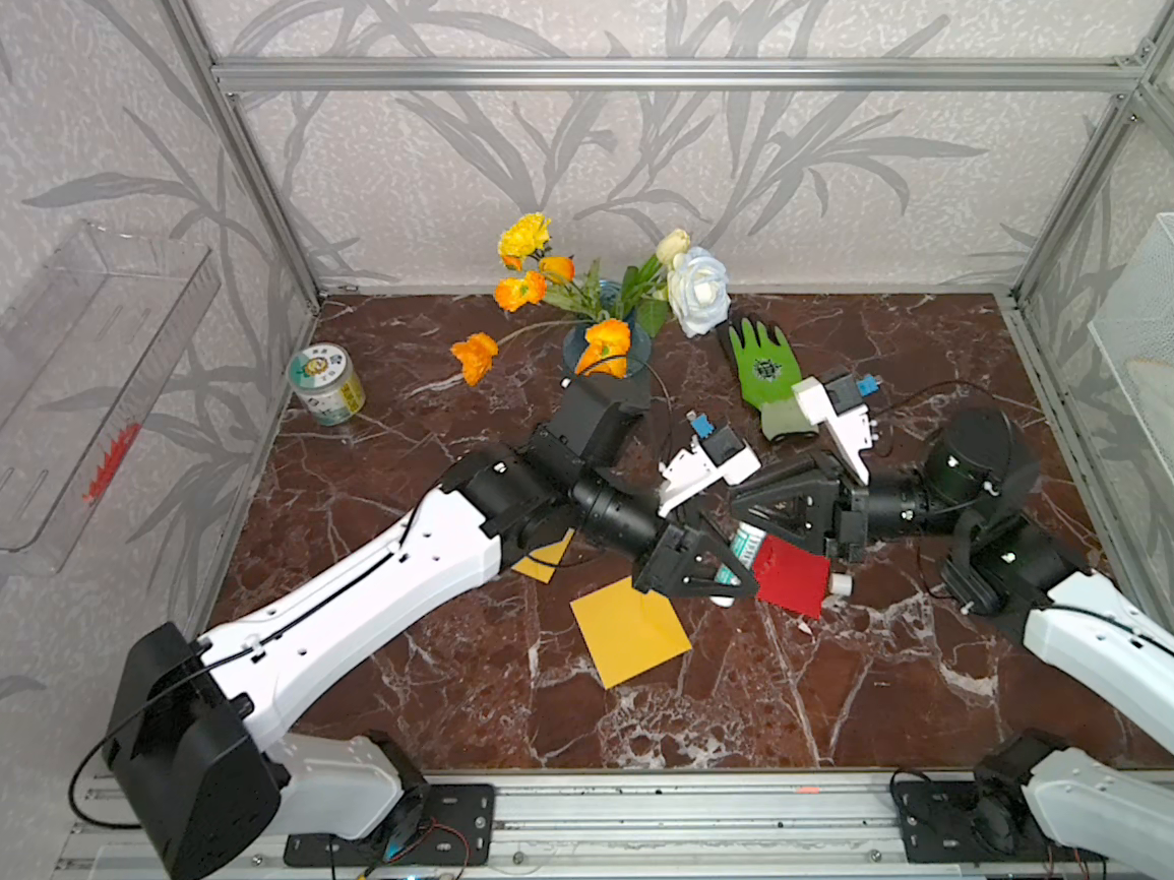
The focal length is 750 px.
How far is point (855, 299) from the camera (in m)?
1.231
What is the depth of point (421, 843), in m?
0.735
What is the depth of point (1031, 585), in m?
0.547
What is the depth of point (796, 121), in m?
1.046
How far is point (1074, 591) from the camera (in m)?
0.539
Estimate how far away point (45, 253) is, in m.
0.724
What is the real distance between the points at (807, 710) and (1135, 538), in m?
0.539
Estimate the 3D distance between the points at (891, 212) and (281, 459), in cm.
97.3
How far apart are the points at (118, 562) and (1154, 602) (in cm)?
123.5
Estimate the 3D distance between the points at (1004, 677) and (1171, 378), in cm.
38.6
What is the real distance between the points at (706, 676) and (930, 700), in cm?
25.0
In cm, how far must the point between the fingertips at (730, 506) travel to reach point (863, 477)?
11.1
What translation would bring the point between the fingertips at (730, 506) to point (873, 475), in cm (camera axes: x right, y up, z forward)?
11.2, 3.0, -2.6
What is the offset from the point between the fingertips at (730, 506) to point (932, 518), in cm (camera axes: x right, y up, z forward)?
15.9, -0.5, -2.6
